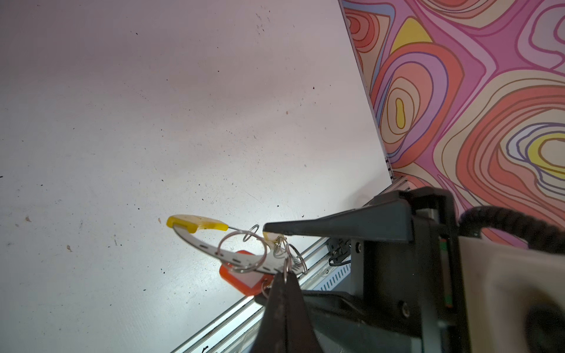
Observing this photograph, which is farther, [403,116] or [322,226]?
[403,116]

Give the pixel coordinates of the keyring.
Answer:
[238, 259]

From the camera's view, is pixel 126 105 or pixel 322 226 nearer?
pixel 322 226

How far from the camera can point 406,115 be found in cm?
64.4

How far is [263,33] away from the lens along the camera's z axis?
1.614 ft

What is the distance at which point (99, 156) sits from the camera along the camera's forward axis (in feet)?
1.09

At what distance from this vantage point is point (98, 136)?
33.3cm

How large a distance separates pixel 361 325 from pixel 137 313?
41.6 centimetres

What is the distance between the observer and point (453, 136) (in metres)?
0.56

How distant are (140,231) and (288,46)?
0.52m

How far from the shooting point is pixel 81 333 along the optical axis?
309mm

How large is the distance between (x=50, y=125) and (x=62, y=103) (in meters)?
0.04

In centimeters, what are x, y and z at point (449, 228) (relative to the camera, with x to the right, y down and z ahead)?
(8.6, 2.7, 10.2)

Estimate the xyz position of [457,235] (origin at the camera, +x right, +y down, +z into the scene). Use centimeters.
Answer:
(8.9, 3.0, 10.2)

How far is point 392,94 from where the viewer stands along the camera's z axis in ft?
2.15

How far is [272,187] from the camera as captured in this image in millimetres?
477

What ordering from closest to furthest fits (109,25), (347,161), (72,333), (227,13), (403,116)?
(72,333)
(109,25)
(227,13)
(347,161)
(403,116)

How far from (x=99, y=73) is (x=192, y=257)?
34.6cm
